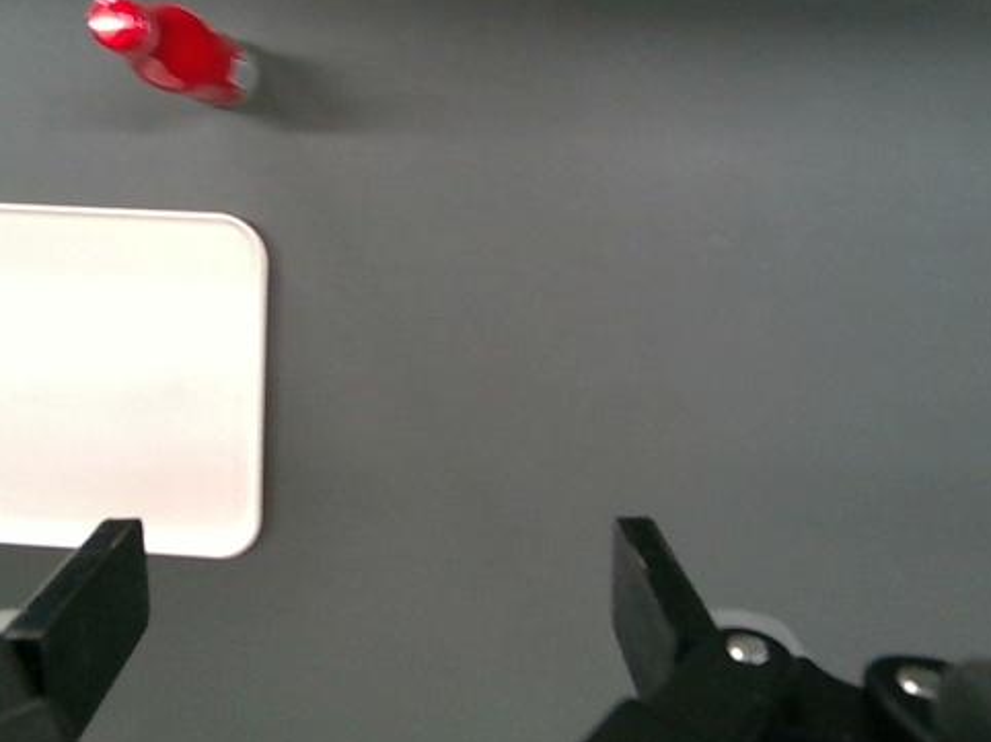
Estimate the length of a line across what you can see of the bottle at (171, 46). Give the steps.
True size: about 4.9 cm
Endpoints: (147, 80), (194, 15)
Apparent size = sqrt((194 - 147)^2 + (80 - 15)^2) = 80 px
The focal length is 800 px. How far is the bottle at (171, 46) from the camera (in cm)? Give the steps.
Depth = focal length * true size / apparent size = 800 * 4.9 / 80 = 49.0 cm
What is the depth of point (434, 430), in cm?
60.0
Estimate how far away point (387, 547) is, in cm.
60.6
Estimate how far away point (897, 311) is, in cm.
58.1
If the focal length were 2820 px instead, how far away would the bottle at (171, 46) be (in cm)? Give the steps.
Depth = focal length * true size / apparent size = 2820 * 4.9 / 80 = 172.7 cm
